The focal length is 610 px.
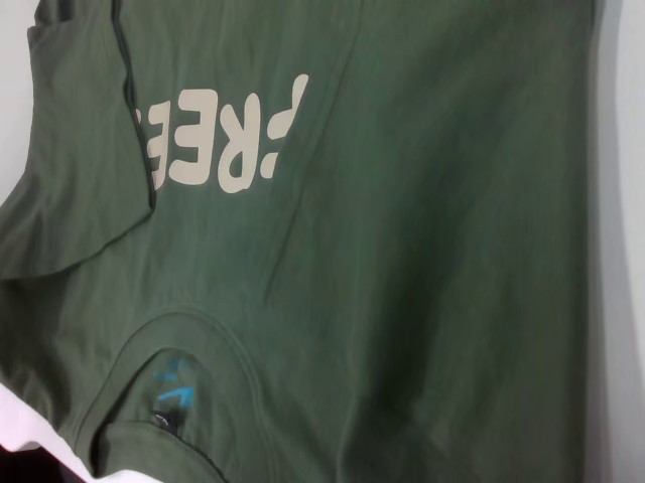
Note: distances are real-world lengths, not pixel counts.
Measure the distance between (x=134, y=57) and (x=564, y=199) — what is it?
309 millimetres

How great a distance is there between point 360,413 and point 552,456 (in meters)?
0.077

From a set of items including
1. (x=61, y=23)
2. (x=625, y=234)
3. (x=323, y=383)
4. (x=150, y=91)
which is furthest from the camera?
(x=61, y=23)

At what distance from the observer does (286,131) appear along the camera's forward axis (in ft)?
0.954

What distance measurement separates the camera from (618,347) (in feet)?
0.601

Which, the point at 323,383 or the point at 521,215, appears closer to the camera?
the point at 521,215

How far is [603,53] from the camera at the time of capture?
0.193 m

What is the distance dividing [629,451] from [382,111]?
147mm

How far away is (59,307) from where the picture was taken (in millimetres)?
446

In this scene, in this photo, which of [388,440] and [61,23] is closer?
[388,440]

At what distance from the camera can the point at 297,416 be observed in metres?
0.269

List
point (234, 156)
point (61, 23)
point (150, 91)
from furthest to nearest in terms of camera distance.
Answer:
1. point (61, 23)
2. point (150, 91)
3. point (234, 156)

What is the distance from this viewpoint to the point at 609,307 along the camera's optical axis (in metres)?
0.186

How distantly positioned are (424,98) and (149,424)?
0.243 meters

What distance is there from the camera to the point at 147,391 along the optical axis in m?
0.357

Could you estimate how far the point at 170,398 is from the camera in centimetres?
34.0

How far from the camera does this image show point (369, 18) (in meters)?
0.256

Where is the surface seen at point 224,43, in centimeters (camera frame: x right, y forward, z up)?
(-5.7, 33.4, 10.9)

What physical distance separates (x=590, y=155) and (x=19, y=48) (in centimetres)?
55.0

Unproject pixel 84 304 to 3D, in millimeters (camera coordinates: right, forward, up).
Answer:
(-168, 422, -42)

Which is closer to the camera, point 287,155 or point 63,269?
point 287,155

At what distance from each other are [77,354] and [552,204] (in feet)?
1.126

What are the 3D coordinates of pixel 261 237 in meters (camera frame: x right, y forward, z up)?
(-0.033, 0.298, 0.003)
